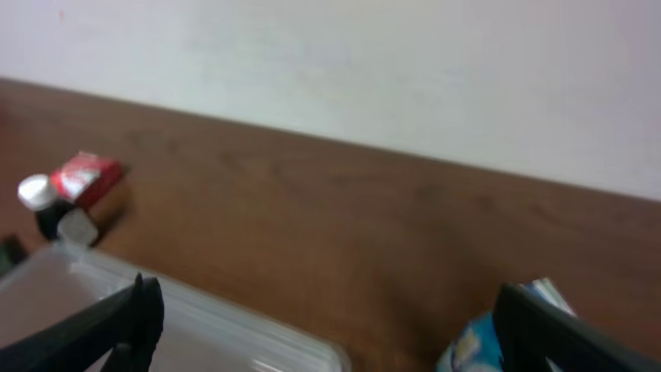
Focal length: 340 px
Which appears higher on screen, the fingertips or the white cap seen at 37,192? the white cap seen at 37,192
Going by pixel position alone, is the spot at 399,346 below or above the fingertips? below
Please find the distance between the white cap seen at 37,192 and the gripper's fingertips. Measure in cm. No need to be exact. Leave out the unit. 42
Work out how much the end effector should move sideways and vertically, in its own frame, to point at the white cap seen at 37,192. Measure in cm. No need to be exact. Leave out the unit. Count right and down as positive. -32, +9
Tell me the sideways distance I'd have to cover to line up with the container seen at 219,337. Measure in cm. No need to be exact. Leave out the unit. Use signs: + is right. -12
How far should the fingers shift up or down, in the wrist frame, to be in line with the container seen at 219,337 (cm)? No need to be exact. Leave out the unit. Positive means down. +23
